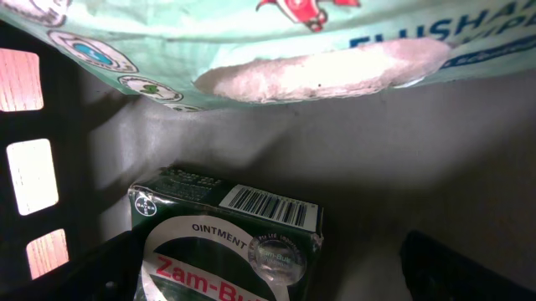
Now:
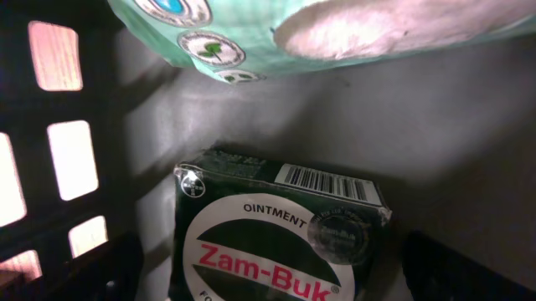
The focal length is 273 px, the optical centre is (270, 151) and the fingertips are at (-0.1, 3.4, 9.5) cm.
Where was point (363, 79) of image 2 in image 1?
[311, 109]
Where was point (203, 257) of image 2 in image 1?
[160, 268]
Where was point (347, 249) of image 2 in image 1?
[282, 271]
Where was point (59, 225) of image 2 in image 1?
[16, 239]
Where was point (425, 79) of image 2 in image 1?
[368, 112]
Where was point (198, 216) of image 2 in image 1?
[152, 232]
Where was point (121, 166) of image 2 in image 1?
[84, 180]
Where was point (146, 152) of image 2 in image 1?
[110, 167]
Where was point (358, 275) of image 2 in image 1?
[292, 295]
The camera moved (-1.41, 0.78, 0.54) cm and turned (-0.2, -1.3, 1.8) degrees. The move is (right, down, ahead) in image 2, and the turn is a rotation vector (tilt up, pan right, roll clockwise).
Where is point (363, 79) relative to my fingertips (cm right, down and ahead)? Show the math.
Same point in image 1: (311, 109)
Lens distortion: small
With the camera's turn undone = (311, 109) rotated by (0.2, 1.3, -1.8) degrees = (316, 106)
Disparity in x = 316 - 363 = -47 px
Pixels from centre = 316 - 270 = 46 px
Depth = (focal length * move right - pixels from centre * move ahead) / disparity = (273 * (-1.41) - 46 * 0.54) / (-47) = (-384.93 - 24.84) / (-47) = -409.77 / (-47) = 8.7 cm
Right of the camera = (x - centre x) * depth / focal length = (363 - 270) * 8.7 / 273 = 3.0 cm
Down from the camera = (y - centre y) * depth / focal length = (79 - 151) * 8.7 / 273 = -2.3 cm
From the fingertips = (right, down, depth) - fingertips = (3.0, -2.3, 8.7) - (-0.1, 3.4, 9.5) = (3.1, -5.7, -0.8) cm
Between the fingers? no
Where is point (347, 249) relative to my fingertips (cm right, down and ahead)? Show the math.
Same point in image 1: (282, 271)
Lens distortion: small
With the camera's turn undone = (282, 271) rotated by (0.2, 1.3, -1.8) degrees = (292, 270)
Disparity in x = 292 - 347 = -55 px
Pixels from centre = 292 - 270 = 22 px
Depth = (focal length * move right - pixels from centre * move ahead) / disparity = (273 * (-1.41) - 22 * 0.54) / (-55) = (-384.93 - 11.88) / (-55) = -396.81 / (-55) = 7.2 cm
Right of the camera = (x - centre x) * depth / focal length = (347 - 270) * 7.2 / 273 = 2.0 cm
Down from the camera = (y - centre y) * depth / focal length = (249 - 151) * 7.2 / 273 = 2.6 cm
From the fingertips = (right, down, depth) - fingertips = (2.0, 2.6, 7.2) - (-0.1, 3.4, 9.5) = (2.1, -0.8, -2.3) cm
Between the fingers? maybe
